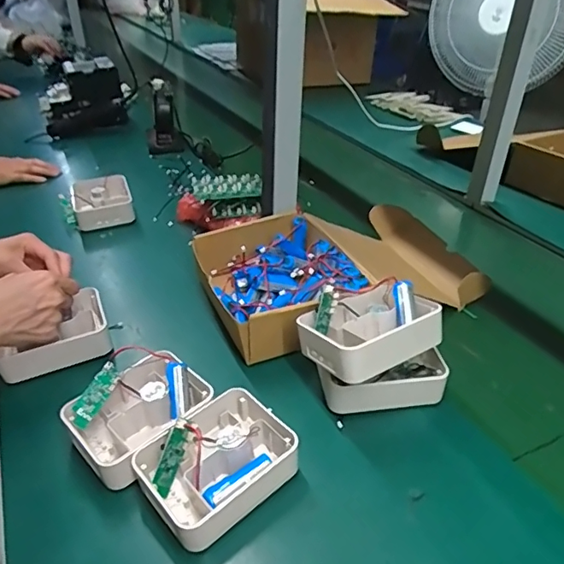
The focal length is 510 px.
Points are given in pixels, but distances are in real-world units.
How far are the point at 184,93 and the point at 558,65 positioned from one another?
1.851 m

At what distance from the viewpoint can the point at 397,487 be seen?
0.468 metres

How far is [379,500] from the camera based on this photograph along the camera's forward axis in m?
0.457

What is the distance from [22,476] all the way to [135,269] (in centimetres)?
37.3

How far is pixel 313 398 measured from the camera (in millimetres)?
560

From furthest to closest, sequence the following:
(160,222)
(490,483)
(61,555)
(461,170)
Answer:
(461,170), (160,222), (490,483), (61,555)

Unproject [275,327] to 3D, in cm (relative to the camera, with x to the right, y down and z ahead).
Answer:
(-0.7, 5.2, 57.9)

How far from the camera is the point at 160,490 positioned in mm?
456

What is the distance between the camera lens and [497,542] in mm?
428

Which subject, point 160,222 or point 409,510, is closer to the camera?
point 409,510

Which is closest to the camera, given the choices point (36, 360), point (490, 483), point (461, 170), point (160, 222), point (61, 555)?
point (61, 555)

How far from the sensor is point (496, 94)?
2.864 ft

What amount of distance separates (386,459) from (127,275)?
0.485m

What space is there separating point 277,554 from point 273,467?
68mm

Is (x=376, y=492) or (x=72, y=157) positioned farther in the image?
(x=72, y=157)

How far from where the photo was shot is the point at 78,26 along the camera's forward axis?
2189 millimetres

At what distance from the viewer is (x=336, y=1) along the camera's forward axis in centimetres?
134.6

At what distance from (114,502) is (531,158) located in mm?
945

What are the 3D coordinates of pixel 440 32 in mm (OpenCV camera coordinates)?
(446, -703, 1438)

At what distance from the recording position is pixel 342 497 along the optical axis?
0.461 m

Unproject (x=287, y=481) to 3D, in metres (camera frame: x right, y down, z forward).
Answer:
(0.005, 0.186, 0.477)

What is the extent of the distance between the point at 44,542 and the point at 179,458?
13.0 centimetres
